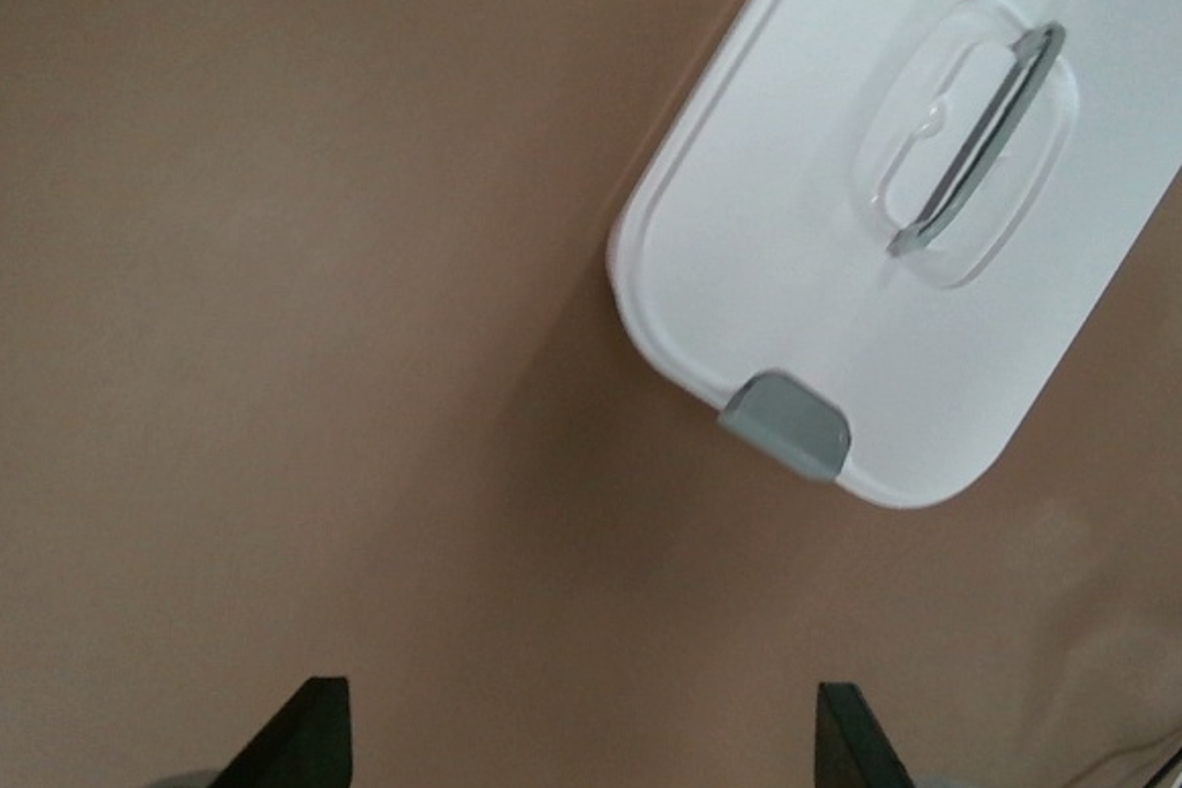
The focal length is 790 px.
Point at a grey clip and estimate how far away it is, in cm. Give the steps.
Pixel: (777, 414)
Endpoints: (772, 457), (812, 393)
Span in the image = √((812 − 772)² + (457 − 393)²) = 75 px
Actual span ≈ 3.5 cm
Depth = focal length × actual span ÷ span in the image = 790 × 3.5 ÷ 75 = 36.9 cm
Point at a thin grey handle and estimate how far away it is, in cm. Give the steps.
Pixel: (1034, 51)
Endpoints: (914, 249), (1055, 22)
Span in the image = √((1055 − 914)² + (249 − 22)²) = 267 px
Actual span ≈ 12.3 cm
Depth = focal length × actual span ÷ span in the image = 790 × 12.3 ÷ 267 = 36.4 cm
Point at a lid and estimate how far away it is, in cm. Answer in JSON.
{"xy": [940, 123], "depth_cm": 36.4}
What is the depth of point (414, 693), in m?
0.505
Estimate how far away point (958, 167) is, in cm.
36.9
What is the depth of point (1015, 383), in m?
0.405
